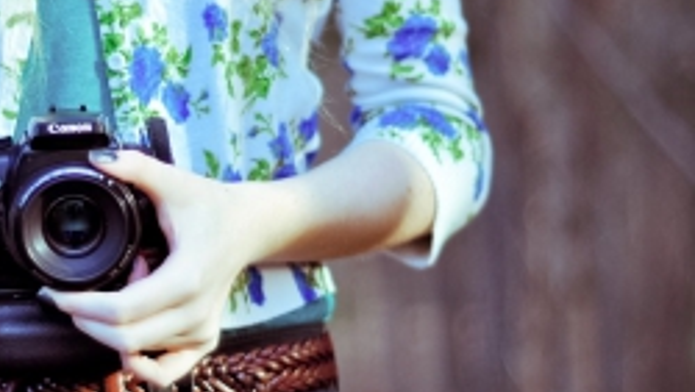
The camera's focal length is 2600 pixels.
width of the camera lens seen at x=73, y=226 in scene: 0.2 feet
